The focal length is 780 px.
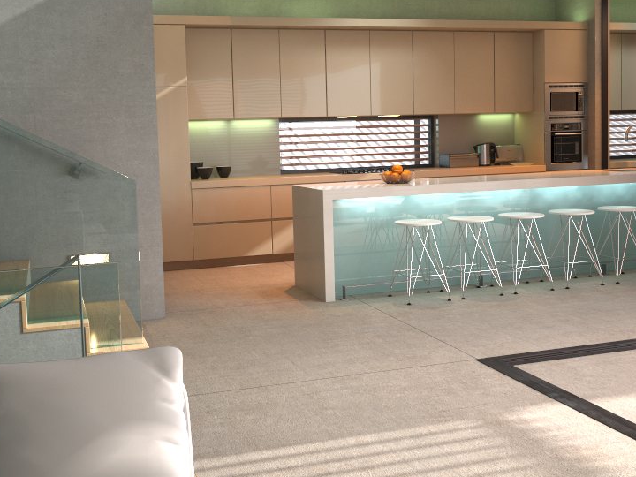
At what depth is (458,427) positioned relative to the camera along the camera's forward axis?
3617mm

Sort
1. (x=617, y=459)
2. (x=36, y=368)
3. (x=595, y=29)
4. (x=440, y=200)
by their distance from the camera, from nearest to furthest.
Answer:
1. (x=36, y=368)
2. (x=617, y=459)
3. (x=440, y=200)
4. (x=595, y=29)

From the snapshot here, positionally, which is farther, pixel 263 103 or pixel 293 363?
pixel 263 103

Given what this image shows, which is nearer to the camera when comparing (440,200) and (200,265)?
(440,200)

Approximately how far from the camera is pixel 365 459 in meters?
3.29

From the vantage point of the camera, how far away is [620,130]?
10486 millimetres

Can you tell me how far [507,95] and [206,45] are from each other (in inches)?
143

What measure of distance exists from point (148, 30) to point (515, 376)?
11.3 ft

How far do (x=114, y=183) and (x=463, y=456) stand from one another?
2.36 metres

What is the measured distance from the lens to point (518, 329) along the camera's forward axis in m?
5.32

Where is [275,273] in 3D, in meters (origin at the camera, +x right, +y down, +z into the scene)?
(-0.42, 0.34, 7.65)

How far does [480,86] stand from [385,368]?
5.44 metres

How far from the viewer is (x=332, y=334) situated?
5.30 metres

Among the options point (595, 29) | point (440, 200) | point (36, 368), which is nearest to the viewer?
point (36, 368)

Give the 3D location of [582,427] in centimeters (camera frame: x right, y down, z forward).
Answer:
(118, 84, 361)

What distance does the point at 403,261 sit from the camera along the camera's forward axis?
6.67 m

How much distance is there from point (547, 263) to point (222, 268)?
3.23 meters

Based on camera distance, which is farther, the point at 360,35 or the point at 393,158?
the point at 393,158

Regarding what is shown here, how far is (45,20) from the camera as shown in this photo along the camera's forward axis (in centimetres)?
533

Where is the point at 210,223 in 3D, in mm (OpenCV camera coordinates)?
(-1106, -151, 8001)

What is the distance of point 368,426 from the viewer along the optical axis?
3652 mm

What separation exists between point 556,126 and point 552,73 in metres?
0.62

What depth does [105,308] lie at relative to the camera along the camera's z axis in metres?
2.32
